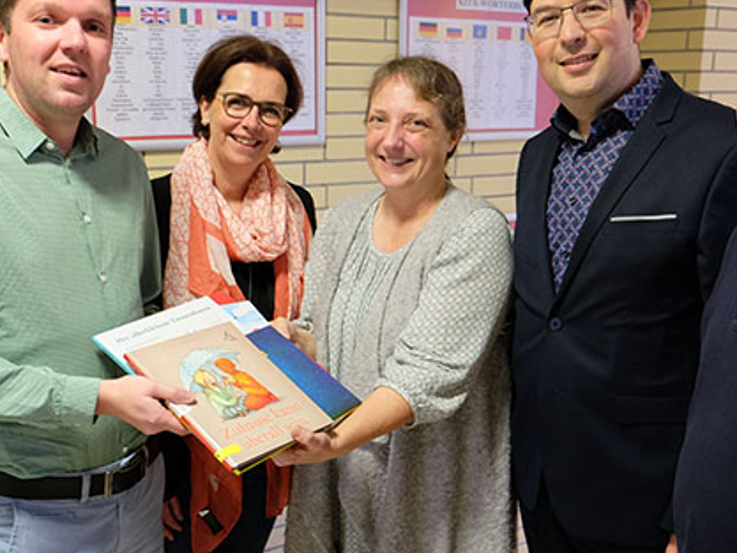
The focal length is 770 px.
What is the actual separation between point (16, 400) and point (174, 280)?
1.95 feet

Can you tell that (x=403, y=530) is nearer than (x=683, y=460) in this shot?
No

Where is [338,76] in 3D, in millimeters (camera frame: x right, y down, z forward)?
(-117, -786, 3008)

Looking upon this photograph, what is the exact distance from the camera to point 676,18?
11.2 feet

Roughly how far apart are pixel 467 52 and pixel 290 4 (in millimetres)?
829

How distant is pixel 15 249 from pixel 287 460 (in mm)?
719

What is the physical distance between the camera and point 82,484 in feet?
5.58

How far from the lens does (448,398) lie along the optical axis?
1.77 meters

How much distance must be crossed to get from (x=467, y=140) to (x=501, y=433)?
5.33 ft

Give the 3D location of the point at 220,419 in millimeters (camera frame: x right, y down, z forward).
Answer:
(-300, 291, 1595)

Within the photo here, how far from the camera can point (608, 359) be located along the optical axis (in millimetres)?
1679

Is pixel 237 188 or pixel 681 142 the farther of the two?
pixel 237 188

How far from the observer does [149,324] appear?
5.57 ft

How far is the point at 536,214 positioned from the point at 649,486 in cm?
68

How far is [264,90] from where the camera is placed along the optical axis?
6.99 feet

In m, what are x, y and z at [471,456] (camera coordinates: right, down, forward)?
(0.26, 0.45, 1.92)

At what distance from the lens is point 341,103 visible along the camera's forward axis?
304 centimetres

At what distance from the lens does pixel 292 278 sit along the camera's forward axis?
219 cm

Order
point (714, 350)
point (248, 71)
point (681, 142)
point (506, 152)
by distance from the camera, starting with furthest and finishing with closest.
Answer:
point (506, 152), point (248, 71), point (681, 142), point (714, 350)

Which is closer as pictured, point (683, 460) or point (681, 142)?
point (683, 460)

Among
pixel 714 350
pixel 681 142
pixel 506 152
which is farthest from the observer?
pixel 506 152

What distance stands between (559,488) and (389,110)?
1.00 meters

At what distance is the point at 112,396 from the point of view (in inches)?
62.2
